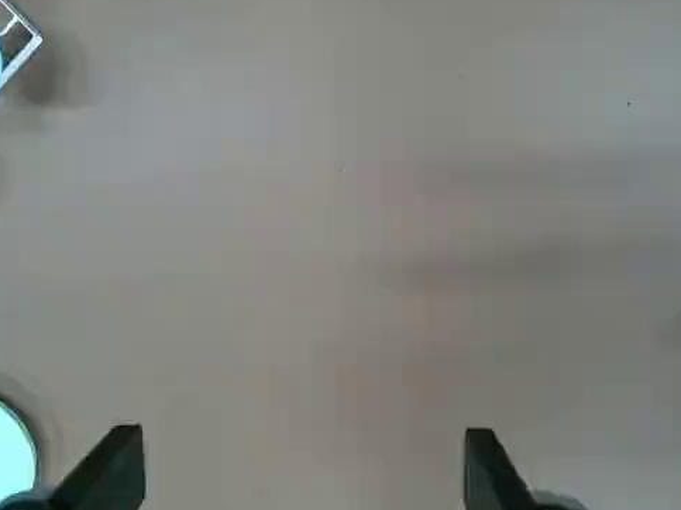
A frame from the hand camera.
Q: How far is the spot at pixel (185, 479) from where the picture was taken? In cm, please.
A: Estimated at 65.3 centimetres.
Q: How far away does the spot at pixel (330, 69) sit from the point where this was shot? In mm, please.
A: Looks like 558 millimetres.
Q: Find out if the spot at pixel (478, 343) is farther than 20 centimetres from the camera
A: yes
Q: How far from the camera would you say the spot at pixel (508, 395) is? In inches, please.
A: Close to 24.6 inches.
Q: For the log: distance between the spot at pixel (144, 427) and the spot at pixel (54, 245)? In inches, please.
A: It's about 9.2 inches.
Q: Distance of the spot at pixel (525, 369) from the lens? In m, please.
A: The depth is 0.618 metres.
